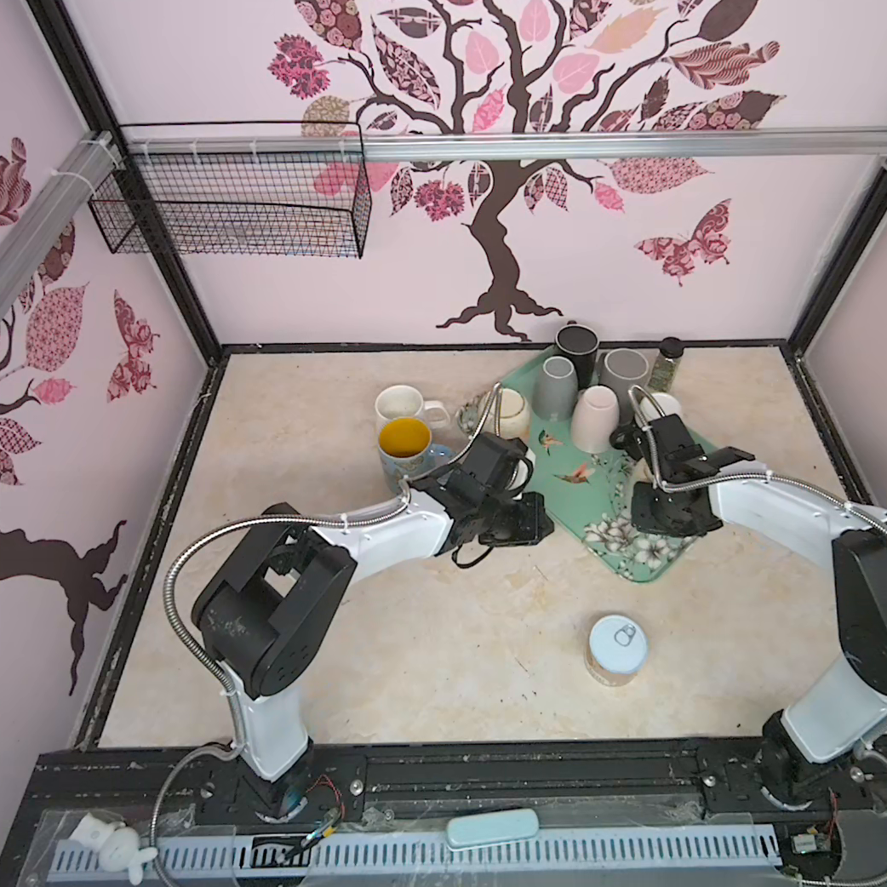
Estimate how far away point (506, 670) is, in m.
0.85
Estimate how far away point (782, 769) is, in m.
0.67
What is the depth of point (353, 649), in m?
0.88
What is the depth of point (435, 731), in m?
0.80
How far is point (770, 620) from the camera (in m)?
0.90
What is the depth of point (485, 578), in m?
0.93
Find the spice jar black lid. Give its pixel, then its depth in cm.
(662, 375), 112.6 cm
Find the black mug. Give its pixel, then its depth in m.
(577, 340), 1.111 m
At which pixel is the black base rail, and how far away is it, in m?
(726, 781), 0.751 m
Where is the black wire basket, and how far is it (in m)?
(203, 176), 0.950 m
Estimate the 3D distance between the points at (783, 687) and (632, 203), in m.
0.77
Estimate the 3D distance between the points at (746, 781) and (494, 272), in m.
0.87
